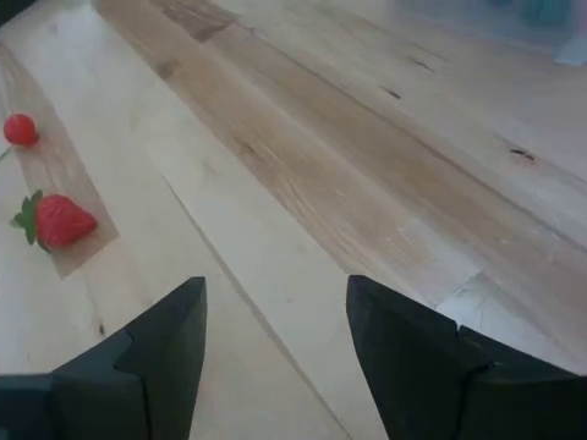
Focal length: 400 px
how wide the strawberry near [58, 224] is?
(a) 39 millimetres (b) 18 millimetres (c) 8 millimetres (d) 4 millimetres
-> a
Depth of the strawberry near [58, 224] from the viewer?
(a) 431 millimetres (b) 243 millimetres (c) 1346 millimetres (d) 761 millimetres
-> b
